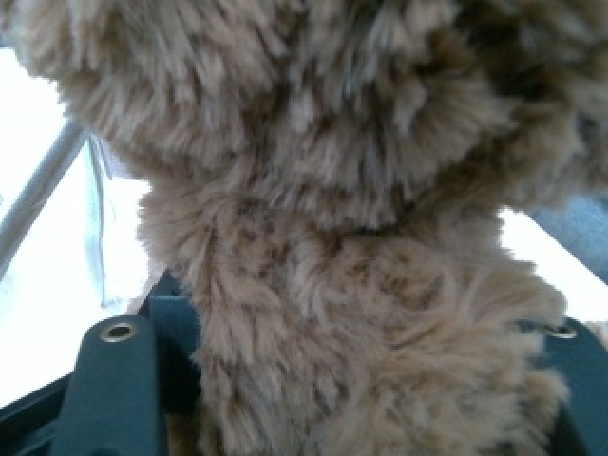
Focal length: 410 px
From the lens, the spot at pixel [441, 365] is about 6.3 cm away.
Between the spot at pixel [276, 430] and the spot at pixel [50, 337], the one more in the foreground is the spot at pixel [276, 430].
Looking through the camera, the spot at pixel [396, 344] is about 6.5 cm away.
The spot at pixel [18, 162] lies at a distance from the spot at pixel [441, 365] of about 38.8 cm.
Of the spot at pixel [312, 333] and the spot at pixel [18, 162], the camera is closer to the spot at pixel [312, 333].
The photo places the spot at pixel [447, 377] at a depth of 6.3 cm.
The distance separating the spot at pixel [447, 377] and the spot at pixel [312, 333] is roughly 2.1 cm.
